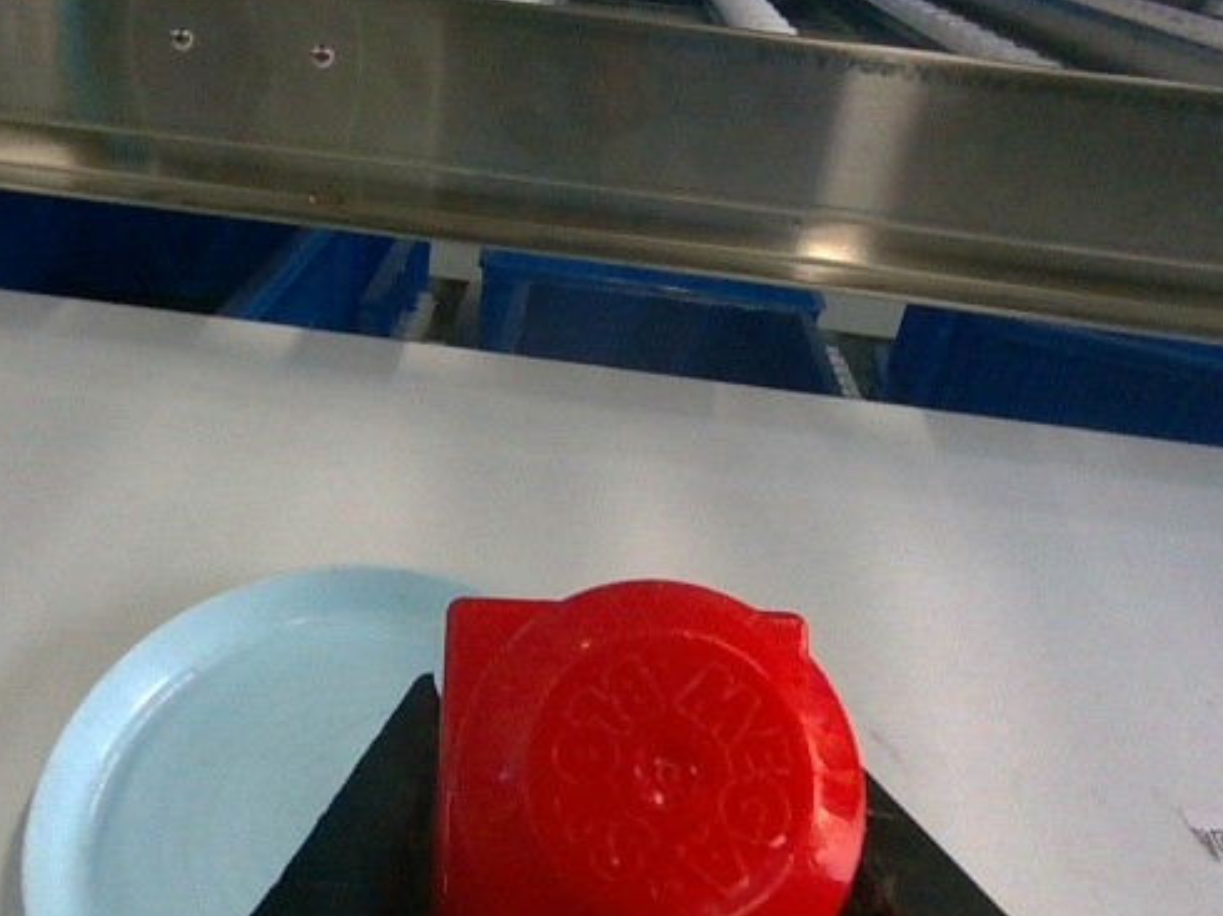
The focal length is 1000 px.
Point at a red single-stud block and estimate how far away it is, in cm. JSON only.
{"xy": [652, 819], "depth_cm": 6.7}
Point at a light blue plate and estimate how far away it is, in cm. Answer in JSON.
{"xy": [208, 750], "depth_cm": 32.8}
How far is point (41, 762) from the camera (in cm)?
32.3
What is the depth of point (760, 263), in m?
0.434
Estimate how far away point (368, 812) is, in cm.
7.6
